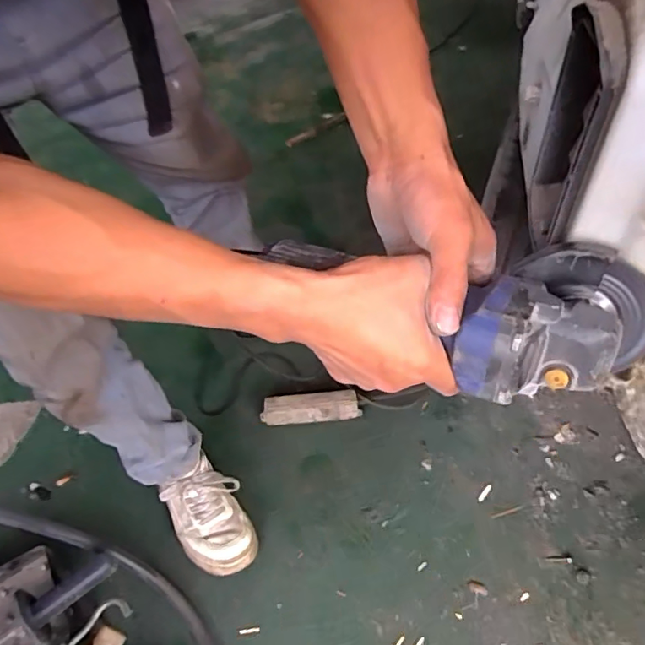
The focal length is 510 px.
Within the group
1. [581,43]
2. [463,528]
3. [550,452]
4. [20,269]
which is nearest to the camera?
[20,269]

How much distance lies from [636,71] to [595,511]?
2.510ft

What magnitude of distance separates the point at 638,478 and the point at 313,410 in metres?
0.575

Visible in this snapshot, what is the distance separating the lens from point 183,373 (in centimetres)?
105.5

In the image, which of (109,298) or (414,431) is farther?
(414,431)

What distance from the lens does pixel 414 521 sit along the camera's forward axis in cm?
84.3

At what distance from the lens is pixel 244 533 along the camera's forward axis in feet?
2.629

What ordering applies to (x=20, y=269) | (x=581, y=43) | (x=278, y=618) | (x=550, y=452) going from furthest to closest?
1. (x=550, y=452)
2. (x=278, y=618)
3. (x=581, y=43)
4. (x=20, y=269)

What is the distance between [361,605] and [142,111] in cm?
73.7

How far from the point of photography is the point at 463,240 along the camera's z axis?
1.041ft

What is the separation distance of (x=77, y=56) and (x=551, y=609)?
36.52 inches

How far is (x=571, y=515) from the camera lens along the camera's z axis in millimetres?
839

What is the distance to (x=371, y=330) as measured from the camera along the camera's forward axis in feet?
1.023

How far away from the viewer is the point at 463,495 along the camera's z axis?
33.99 inches

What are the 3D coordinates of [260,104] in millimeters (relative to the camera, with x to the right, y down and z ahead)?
(-241, -846, 1977)

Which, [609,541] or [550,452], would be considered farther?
[550,452]

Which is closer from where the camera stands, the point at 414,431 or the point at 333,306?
the point at 333,306

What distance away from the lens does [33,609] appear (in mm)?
657

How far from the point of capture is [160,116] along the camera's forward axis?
602mm

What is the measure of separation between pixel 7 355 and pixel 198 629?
1.615 feet

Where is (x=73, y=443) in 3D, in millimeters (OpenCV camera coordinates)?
(-497, 241, 1016)

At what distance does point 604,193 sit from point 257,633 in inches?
27.95

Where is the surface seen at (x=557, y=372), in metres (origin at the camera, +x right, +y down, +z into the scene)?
(0.148, 0.032, 0.321)
